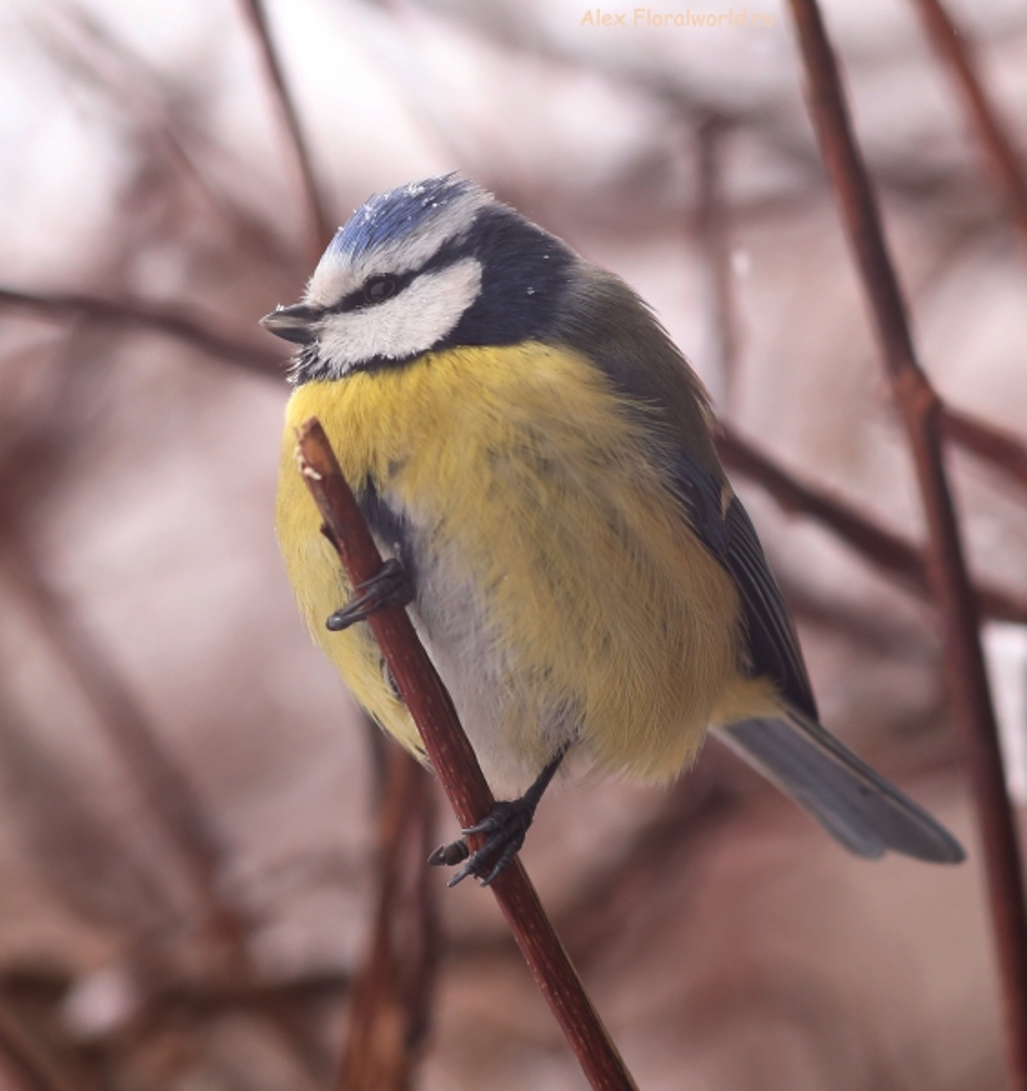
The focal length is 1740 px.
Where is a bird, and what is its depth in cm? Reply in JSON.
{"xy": [546, 522], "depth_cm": 19.4}
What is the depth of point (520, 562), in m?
0.195
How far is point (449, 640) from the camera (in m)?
0.201
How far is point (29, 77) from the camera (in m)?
0.270
